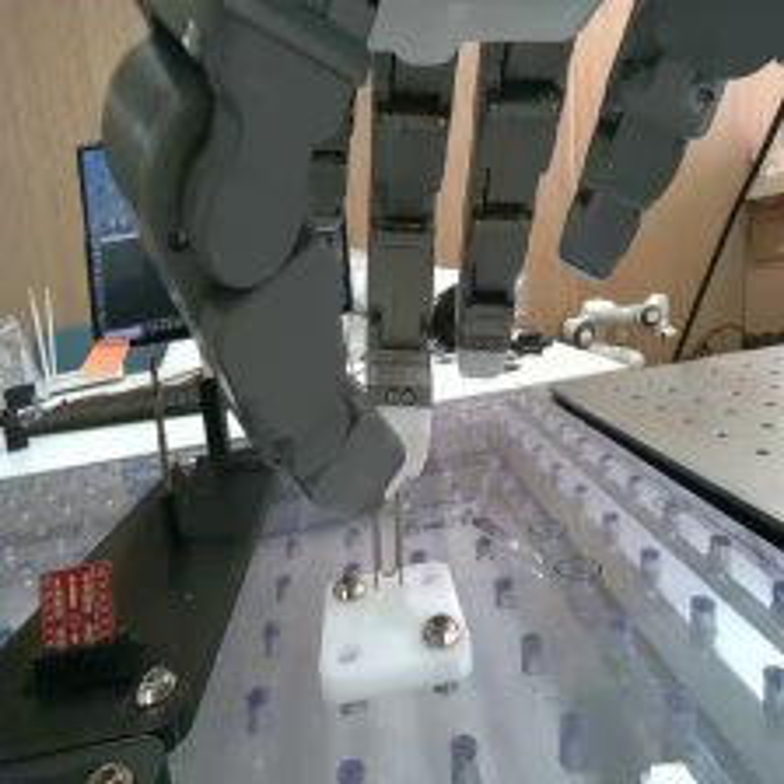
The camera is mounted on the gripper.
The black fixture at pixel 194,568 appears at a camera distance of 18 centimetres.
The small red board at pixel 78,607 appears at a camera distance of 13 centimetres.
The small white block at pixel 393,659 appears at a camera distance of 12 centimetres.
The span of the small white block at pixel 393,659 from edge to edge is 4 centimetres.
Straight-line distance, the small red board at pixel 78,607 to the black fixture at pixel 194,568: 5 centimetres.
